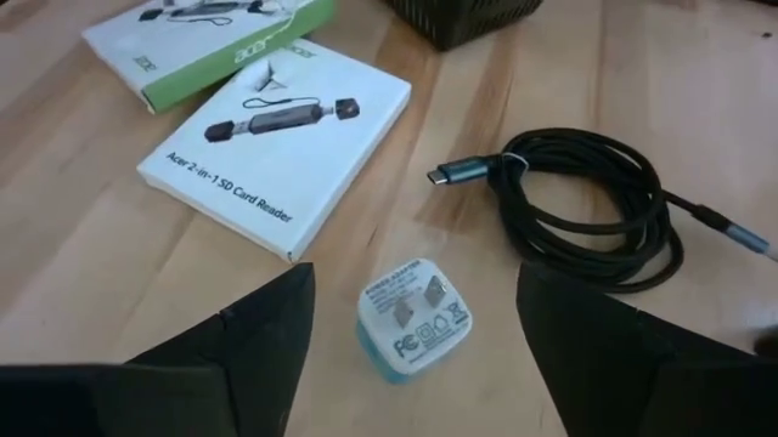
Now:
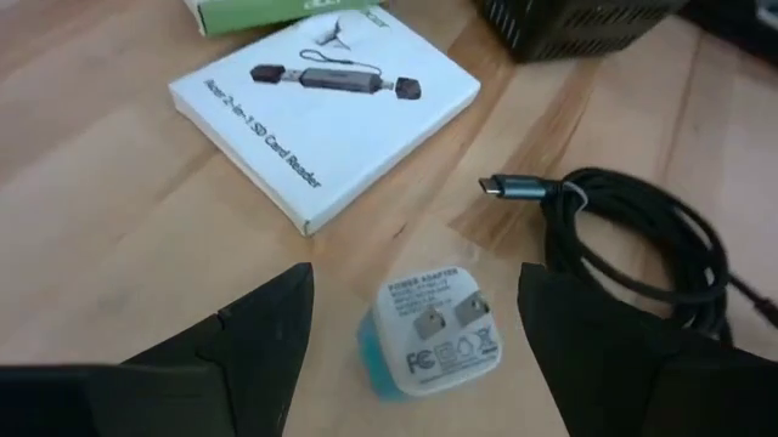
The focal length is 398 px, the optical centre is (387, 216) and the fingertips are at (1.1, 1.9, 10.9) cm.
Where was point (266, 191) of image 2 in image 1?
[247, 235]
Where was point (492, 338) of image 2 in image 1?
[462, 308]
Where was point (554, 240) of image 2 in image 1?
[508, 209]
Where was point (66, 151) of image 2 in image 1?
[66, 249]
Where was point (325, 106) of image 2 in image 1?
[276, 146]
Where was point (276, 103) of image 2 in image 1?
[234, 157]
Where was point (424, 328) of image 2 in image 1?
[402, 317]
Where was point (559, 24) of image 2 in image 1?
[467, 7]
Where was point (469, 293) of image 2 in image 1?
[429, 279]
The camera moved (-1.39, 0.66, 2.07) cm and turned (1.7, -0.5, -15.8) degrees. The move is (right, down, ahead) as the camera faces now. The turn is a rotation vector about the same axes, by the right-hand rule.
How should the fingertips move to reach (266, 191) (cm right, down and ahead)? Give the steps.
In image 1: (247, 235)
Lens distortion: small
Without the rotation = (247, 235) rotated by (-1.7, 0.5, 15.8) degrees = (249, 208)
Parallax in x = 249 - 266 = -17 px
Pixels from centre = 249 - 387 = -138 px
Depth = (focal length * move right - pixels from centre * move ahead) / parallax = (398 * (-1.39) - (-138) * 2.07) / (-17) = (-553.22 - (-285.66)) / (-17) = -267.56 / (-17) = 15.7 cm
Right of the camera = (x - centre x) * depth / focal length = (266 - 387) * 15.7 / 398 = -4.8 cm
Down from the camera = (y - centre y) * depth / focal length = (191 - 216) * 15.7 / 398 = -1.0 cm
Offset = (right, down, depth) - fingertips = (-4.8, -1.0, 15.7) - (1.1, 1.9, 10.9) = (-5.9, -2.9, 4.8) cm
Between the fingers? no
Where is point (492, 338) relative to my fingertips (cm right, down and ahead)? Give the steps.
In image 1: (462, 308)
Lens distortion: small
Without the rotation = (462, 308) rotated by (-1.7, 0.5, 15.8) degrees = (436, 338)
Parallax in x = 436 - 492 = -56 px
Pixels from centre = 436 - 387 = 49 px
Depth = (focal length * move right - pixels from centre * move ahead) / parallax = (398 * (-1.39) - 49 * 2.07) / (-56) = (-553.22 - 101.43) / (-56) = -654.65 / (-56) = 11.7 cm
Right of the camera = (x - centre x) * depth / focal length = (492 - 387) * 11.7 / 398 = 3.1 cm
Down from the camera = (y - centre y) * depth / focal length = (338 - 216) * 11.7 / 398 = 3.6 cm
Offset = (right, down, depth) - fingertips = (3.1, 3.6, 11.7) - (1.1, 1.9, 10.9) = (2.0, 1.7, 0.8) cm
Between the fingers? no
